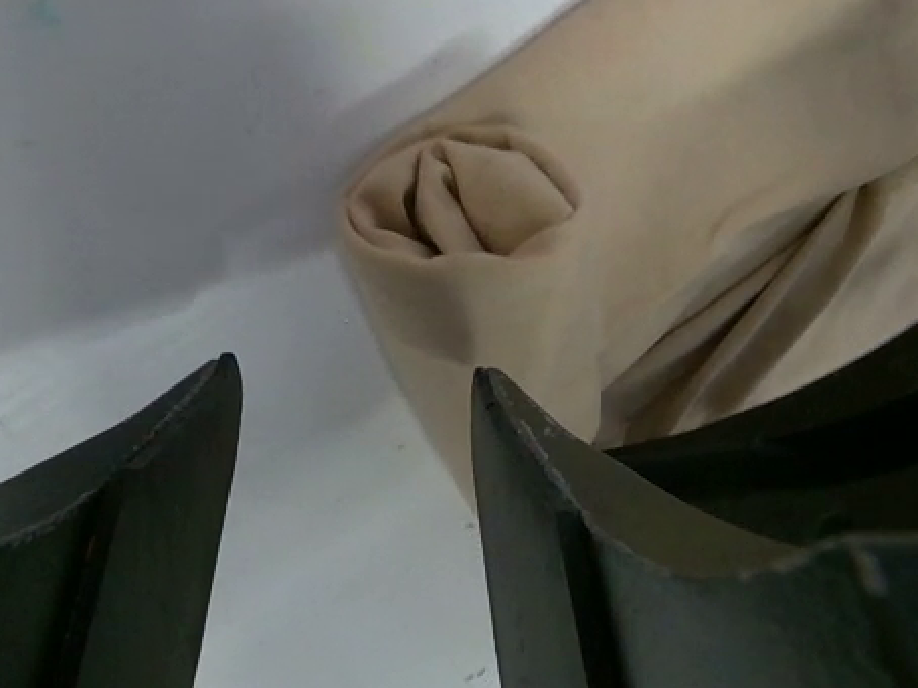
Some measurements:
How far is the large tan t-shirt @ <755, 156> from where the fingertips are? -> 5.5 in
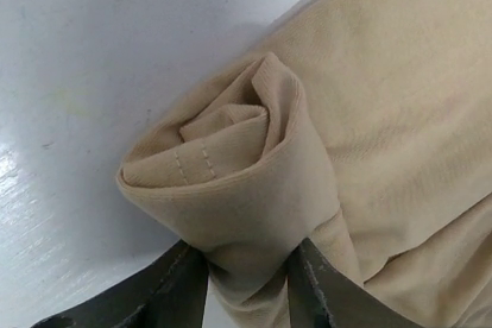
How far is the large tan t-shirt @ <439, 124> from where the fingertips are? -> 3.1 in
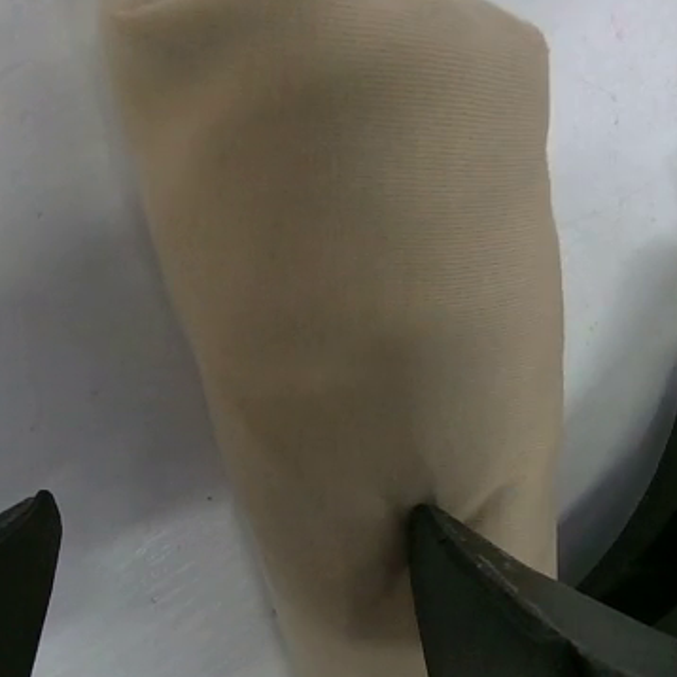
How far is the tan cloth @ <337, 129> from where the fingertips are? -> 3.0 in
